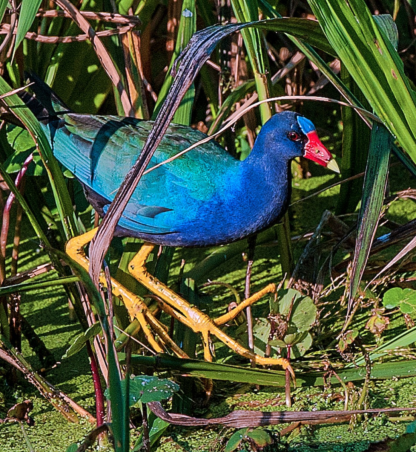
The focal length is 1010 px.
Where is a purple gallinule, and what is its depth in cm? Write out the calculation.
Position in the image: (183, 198)
Edges: (54, 155), (276, 221)
Size in pixels = sqrt((276 - 54)**2 + (221 - 155)**2) = 232 px
Physical size ~ 21.8 cm
Distance from the camera = focal length * physical size / size in pixels = 1010 * 21.8 / 232 = 94.9 cm
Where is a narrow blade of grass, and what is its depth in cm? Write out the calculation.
Position in the image: (371, 200)
Edges: (349, 304), (383, 125)
Size in pixels = sqrt((383 - 349)**2 + (304 - 125)**2) = 182 px
Physical size ~ 13.5 cm
Distance from the camera = focal length * physical size / size in pixels = 1010 * 13.5 / 182 = 74.9 cm
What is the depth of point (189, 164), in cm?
94.6
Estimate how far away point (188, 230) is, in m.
0.94
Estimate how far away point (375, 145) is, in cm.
76.7
